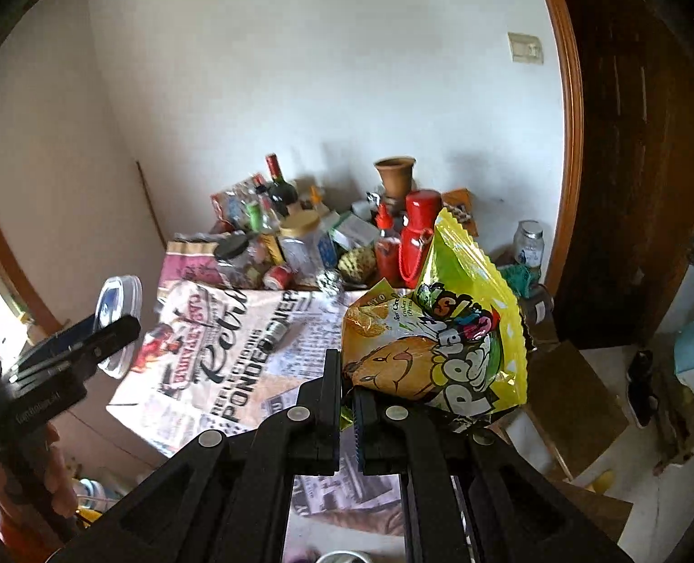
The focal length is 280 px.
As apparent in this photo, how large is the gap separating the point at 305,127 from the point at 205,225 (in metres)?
0.570

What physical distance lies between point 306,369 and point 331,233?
32.4 centimetres

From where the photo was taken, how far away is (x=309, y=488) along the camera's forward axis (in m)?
0.290

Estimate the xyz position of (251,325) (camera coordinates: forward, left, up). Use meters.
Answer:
(0.572, 0.206, -0.094)

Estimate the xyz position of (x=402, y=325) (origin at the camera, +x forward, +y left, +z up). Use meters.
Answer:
(0.109, -0.022, -0.018)

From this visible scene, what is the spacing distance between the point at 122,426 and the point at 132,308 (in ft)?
3.628

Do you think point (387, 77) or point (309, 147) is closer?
point (387, 77)

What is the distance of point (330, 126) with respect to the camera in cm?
67.9

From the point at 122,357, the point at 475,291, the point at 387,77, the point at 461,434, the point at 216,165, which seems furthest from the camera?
the point at 216,165

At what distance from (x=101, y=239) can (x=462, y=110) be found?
126.9 cm

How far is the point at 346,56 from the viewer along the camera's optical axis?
0.539m

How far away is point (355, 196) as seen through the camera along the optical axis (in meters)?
0.798

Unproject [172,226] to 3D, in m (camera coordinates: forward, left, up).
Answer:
(1.021, 0.750, 0.246)

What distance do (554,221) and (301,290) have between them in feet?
2.527

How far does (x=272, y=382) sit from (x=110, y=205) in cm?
99.0

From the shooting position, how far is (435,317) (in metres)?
0.107

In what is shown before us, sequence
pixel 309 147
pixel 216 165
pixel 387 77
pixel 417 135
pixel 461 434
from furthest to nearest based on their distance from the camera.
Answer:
pixel 216 165
pixel 309 147
pixel 417 135
pixel 387 77
pixel 461 434

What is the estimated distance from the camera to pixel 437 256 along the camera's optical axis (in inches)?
4.11

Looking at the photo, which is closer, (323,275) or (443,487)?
(443,487)

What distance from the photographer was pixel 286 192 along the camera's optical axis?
0.659m

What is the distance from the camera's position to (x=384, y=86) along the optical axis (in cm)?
57.7

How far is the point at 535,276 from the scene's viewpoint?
0.695 meters

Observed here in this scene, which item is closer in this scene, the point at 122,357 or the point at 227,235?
the point at 122,357
